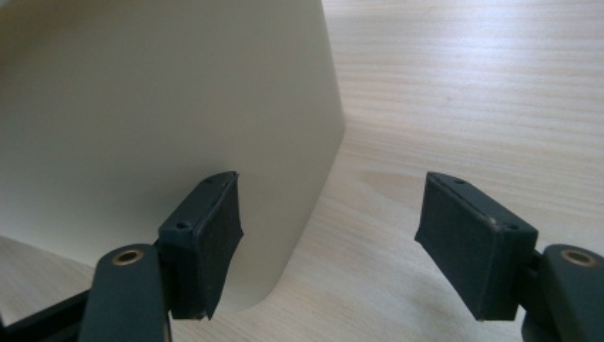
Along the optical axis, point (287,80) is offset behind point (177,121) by 3.0 centimeters.
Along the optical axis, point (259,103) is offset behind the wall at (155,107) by 2.5 centimeters.
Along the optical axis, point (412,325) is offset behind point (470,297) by 4.5 centimeters.
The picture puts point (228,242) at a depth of 8.4 centimeters.
